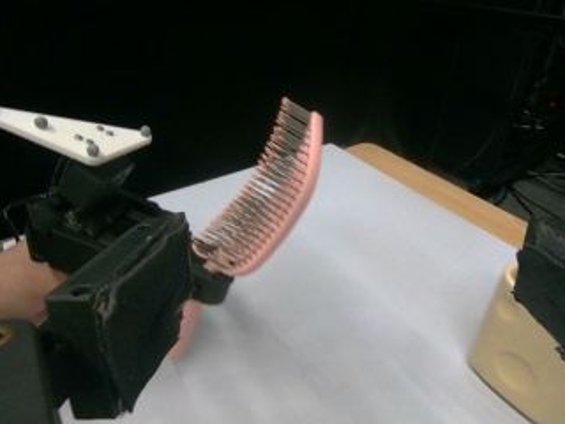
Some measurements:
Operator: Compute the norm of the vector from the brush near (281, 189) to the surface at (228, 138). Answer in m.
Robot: roughly 1.072 m
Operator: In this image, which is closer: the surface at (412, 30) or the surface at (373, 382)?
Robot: the surface at (373, 382)
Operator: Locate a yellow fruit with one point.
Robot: not in frame
